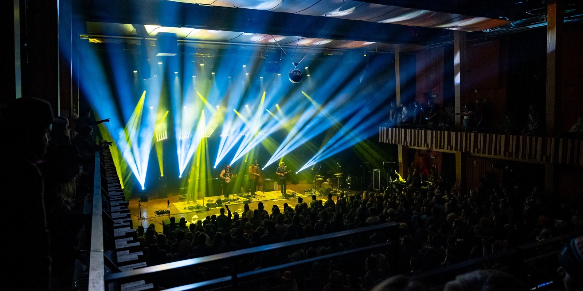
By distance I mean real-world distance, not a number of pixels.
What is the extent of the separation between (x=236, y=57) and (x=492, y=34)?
889 centimetres

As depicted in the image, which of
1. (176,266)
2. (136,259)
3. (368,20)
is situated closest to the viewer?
(176,266)

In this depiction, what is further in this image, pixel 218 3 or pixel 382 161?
pixel 382 161

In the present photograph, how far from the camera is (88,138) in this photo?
4.77 m

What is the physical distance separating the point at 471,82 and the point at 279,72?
7180mm

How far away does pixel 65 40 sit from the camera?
5.87 meters

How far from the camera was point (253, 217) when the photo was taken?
287 inches

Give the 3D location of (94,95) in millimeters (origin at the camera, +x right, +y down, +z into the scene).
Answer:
(-6732, -1700, 12367)

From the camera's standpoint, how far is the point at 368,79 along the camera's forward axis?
16594 millimetres

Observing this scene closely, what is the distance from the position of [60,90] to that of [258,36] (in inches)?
246

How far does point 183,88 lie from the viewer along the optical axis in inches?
558

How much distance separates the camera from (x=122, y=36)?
10.7 m

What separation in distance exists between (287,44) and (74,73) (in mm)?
6496

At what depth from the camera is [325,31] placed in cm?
970

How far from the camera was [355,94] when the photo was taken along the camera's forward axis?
16734 millimetres

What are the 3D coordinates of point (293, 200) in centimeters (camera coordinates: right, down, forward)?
(9, 212, 1398)

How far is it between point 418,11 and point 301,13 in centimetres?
269

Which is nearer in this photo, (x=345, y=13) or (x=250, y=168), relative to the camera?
(x=345, y=13)

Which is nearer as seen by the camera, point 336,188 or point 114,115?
point 114,115

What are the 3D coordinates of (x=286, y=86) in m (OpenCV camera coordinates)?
(-0.24, -2.65, 16.20)

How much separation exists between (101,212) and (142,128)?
1251 cm

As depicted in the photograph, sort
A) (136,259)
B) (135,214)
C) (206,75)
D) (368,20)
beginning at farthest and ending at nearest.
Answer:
(206,75) → (135,214) → (368,20) → (136,259)

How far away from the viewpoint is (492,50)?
12.3 meters
